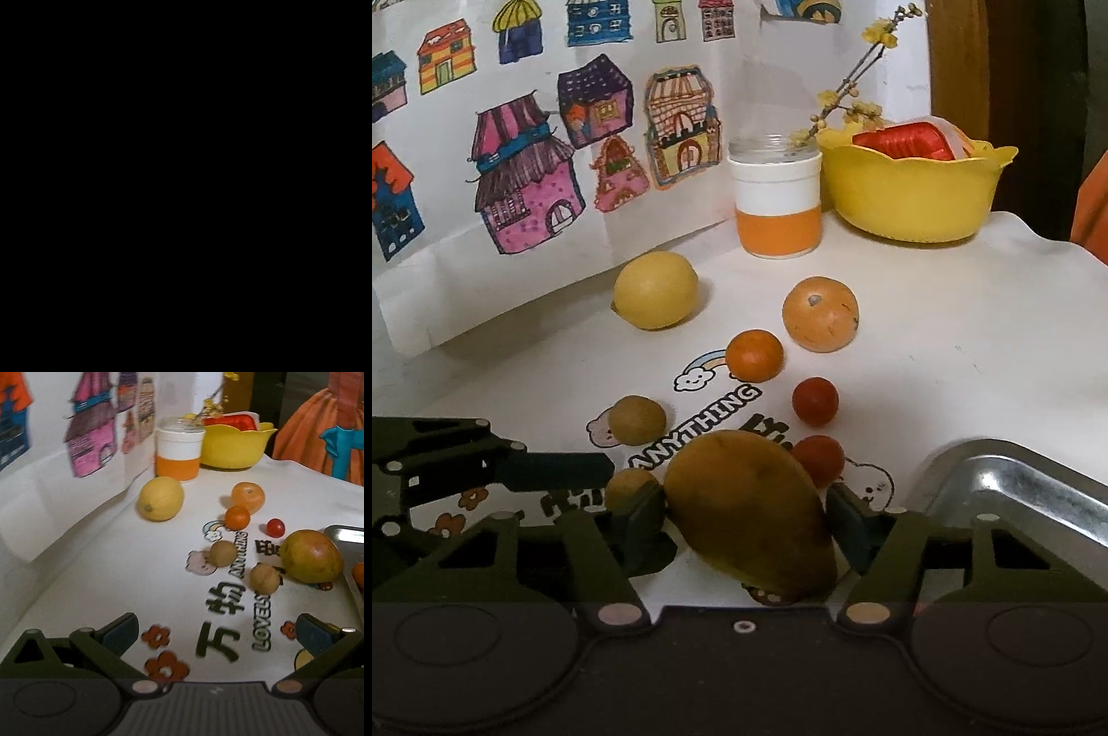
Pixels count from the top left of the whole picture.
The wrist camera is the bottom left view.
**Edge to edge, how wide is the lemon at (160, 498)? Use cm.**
About 6 cm, judging by the image.

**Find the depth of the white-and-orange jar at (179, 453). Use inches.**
Its depth is about 15 in.

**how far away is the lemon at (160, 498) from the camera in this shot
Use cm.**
Approximately 28 cm.

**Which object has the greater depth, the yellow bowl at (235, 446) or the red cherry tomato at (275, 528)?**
The yellow bowl is the farther one.

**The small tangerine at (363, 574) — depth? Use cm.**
I'd estimate 23 cm.

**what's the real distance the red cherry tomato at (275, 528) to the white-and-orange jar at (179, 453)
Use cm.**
Close to 21 cm.

